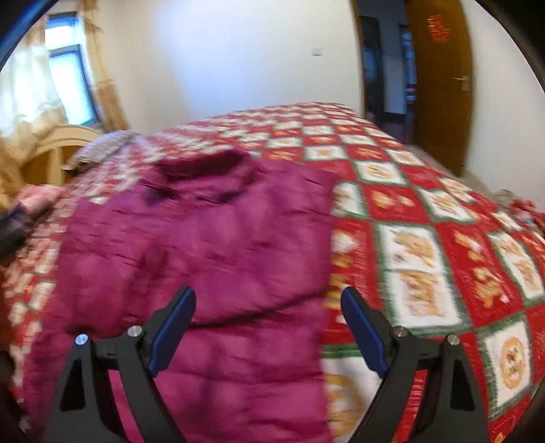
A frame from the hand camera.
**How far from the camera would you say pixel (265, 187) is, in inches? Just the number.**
11.2

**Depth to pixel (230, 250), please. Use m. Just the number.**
0.215

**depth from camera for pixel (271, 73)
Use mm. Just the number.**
1626

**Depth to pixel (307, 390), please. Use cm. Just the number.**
10.9

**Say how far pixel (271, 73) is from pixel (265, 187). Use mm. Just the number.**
2024

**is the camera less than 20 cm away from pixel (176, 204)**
nope

